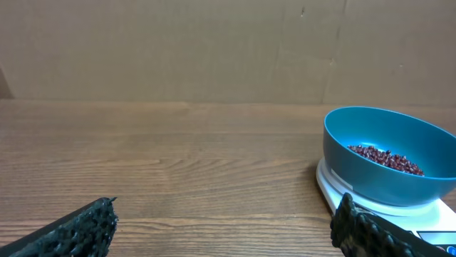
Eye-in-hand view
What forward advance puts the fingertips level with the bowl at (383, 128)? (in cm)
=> Approximately 26.1 cm.
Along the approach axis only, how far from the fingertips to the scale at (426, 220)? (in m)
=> Approximately 0.132 m.
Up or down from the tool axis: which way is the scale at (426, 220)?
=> Down.
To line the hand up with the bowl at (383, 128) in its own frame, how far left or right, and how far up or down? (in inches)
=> 9.8 in right; 3.5 in down.
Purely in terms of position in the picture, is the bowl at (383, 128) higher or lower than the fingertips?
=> Higher.
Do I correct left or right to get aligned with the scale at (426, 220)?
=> Right.
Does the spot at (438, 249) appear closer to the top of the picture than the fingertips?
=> No.
